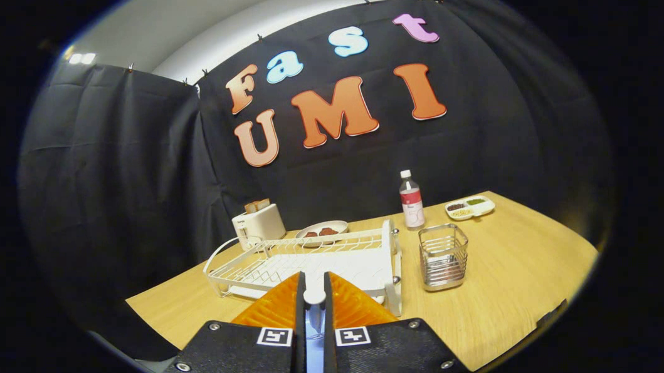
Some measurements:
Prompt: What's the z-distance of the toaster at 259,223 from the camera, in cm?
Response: 66.9 centimeters

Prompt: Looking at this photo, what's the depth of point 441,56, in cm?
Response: 63.6 centimeters

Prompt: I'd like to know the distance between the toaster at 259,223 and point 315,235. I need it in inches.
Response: 7.9 inches

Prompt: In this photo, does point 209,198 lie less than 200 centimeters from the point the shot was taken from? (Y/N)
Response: Y

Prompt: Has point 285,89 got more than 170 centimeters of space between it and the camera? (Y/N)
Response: N

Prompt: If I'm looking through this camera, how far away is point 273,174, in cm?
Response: 99.2 centimeters

